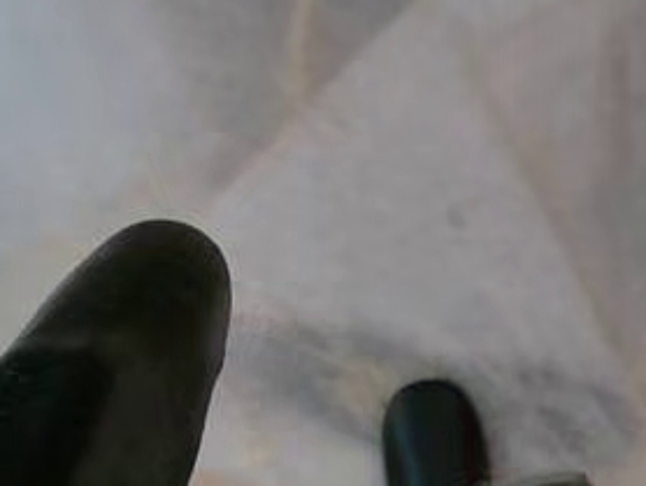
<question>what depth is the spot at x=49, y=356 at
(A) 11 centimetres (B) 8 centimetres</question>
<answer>B</answer>
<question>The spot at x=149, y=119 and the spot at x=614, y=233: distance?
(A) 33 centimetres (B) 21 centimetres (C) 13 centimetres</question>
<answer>A</answer>
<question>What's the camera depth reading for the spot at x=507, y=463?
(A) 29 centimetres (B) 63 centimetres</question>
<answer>B</answer>
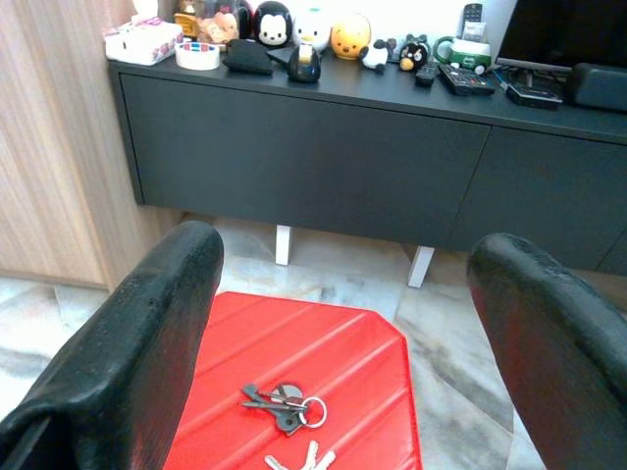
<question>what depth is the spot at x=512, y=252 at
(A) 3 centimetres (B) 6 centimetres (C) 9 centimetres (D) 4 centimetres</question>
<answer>C</answer>
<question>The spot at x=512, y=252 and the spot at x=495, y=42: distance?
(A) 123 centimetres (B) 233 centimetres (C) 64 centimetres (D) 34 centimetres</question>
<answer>A</answer>
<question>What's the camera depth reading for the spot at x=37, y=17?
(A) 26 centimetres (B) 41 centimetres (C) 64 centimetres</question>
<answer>C</answer>
